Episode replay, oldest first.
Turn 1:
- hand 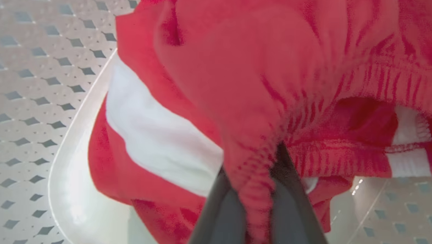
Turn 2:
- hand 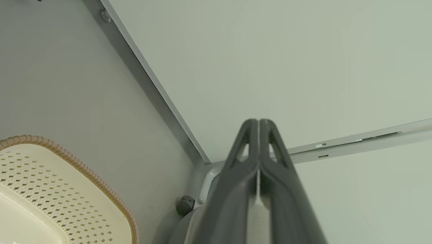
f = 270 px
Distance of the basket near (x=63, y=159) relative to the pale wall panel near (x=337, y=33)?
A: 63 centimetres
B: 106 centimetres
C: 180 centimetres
A
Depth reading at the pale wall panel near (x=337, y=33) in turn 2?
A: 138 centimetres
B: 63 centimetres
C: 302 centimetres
B
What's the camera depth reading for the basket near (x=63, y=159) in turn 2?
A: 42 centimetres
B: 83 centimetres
A
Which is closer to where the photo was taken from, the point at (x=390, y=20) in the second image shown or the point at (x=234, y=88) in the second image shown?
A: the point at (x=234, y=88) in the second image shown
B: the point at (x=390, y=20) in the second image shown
B
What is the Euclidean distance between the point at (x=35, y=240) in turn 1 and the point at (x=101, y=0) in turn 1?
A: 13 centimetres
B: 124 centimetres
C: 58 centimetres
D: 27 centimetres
A
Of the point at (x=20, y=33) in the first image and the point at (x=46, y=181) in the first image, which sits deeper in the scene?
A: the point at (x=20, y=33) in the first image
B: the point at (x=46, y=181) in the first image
B
